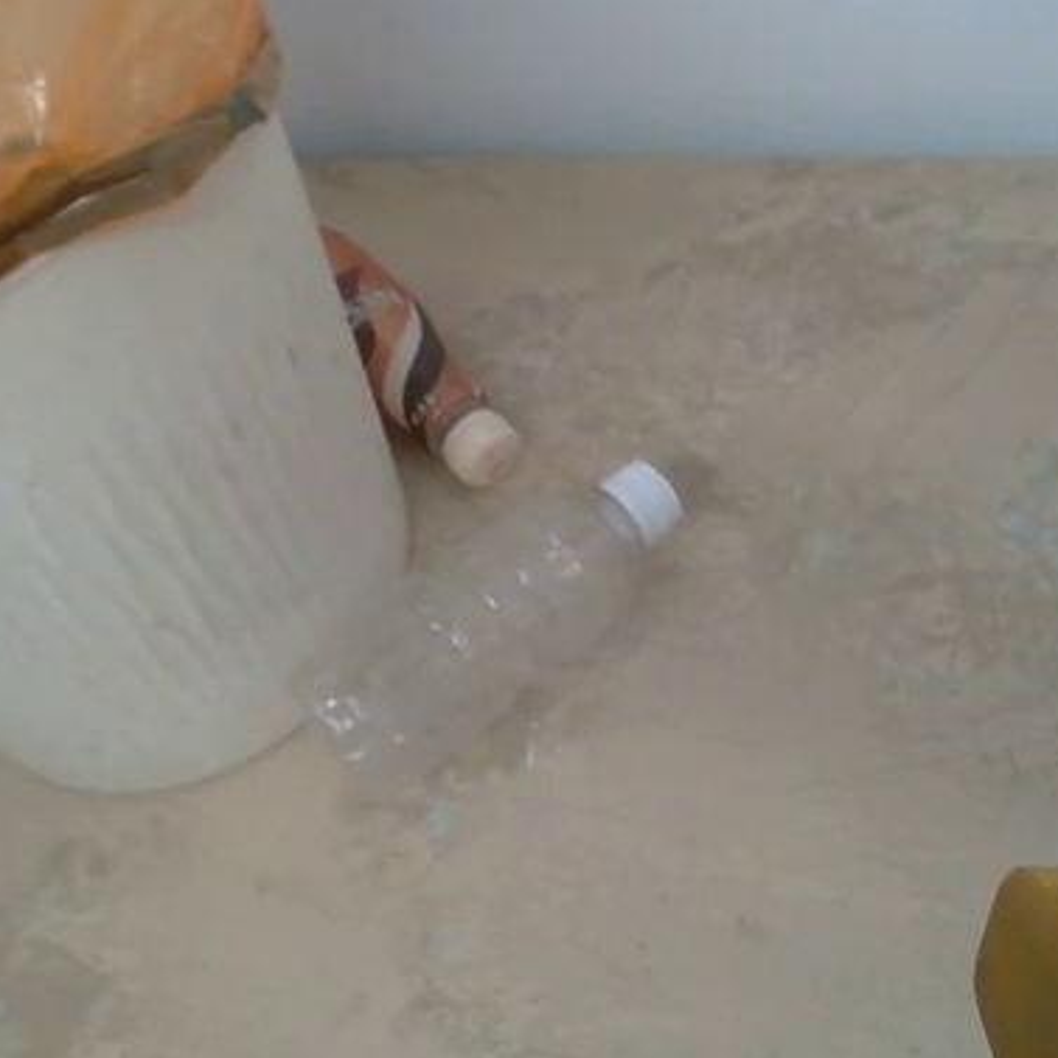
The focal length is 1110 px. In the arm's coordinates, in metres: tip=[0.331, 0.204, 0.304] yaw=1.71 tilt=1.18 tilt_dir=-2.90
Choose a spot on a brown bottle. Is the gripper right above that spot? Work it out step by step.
Brown bottle: at (408, 374)
Spot straight below the gripper: below the picture
Error right in the picture ≈ -0.074 m
Error up in the picture ≈ 0.343 m
Picture right, in the arm's axes = (cos(yaw), sin(yaw)) = (cos(1.71), sin(1.71)) = (-0.139, 0.990)
Picture up, in the arm's axes = (-sin(yaw), cos(yaw)) = (-0.990, -0.139)
Move = error right × picture right + error up × picture up = -0.074 × (-0.139, 0.990) + 0.343 × (-0.990, -0.139) = (-0.329, -0.121) m
Target = tip + move = (0.331, 0.204) + (-0.329, -0.121) = (0.002, 0.083) m
Length of the move = √((-0.329)² + (-0.121)²) = 0.351 m
Lined up (within 0.02 m)? 0.351 ≥ 0.02, so no
